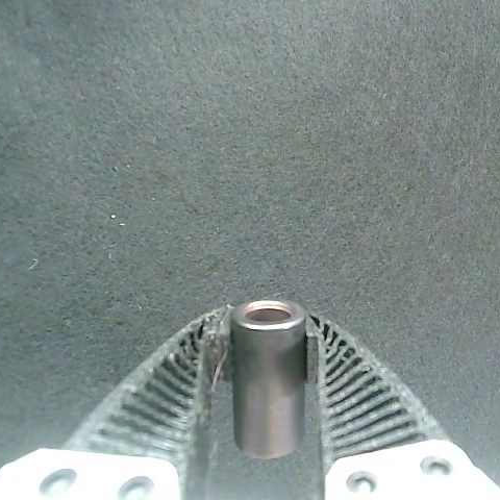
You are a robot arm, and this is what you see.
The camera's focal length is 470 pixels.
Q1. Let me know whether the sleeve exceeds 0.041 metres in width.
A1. no

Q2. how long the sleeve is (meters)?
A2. 0.042

